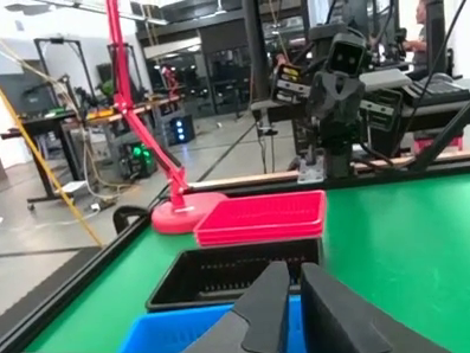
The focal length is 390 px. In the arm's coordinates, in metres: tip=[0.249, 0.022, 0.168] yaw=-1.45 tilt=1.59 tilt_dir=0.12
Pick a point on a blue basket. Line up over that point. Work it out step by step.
Blue basket: at (165, 332)
Where the gripper would land: below the picture
Gap right in the picture ≈ -0.106 m
Gap up in the picture ≈ 0.163 m
Picture right, in the arm's axes = (cos(yaw), sin(yaw)) = (cos(-1.45), sin(-1.45)) = (0.121, -0.993)
Picture up, in the arm's axes = (-sin(yaw), cos(yaw)) = (0.993, 0.121)
Move = gap right · picture right + gap up · picture up = -0.106 · (0.121, -0.993) + 0.163 · (0.993, 0.121) = (0.149, 0.125) m
Target = tip + move = (0.249, 0.022) + (0.149, 0.125) = (0.398, 0.147) m
Length of the move = √(0.149² + 0.125²) = 0.194 m
Lined up to begin with (within 0.02 m)? 0.194 ≥ 0.02, so no
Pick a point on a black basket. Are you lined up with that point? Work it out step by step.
Black basket: at (212, 273)
Where the gripper would land: below the picture
Gap right in the picture ≈ -0.084 m
Gap up in the picture ≈ 0.286 m
Picture right, in the arm's axes = (cos(yaw), sin(yaw)) = (cos(-1.45), sin(-1.45)) = (0.121, -0.993)
Picture up, in the arm's axes = (-sin(yaw), cos(yaw)) = (0.993, 0.121)
Move = gap right · picture right + gap up · picture up = -0.084 · (0.121, -0.993) + 0.286 · (0.993, 0.121) = (0.274, 0.118) m
Target = tip + move = (0.249, 0.022) + (0.274, 0.118) = (0.523, 0.140) m
Length of the move = √(0.274² + 0.118²) = 0.298 m
Lined up (within 0.02 m)? 0.298 ≥ 0.02, so no
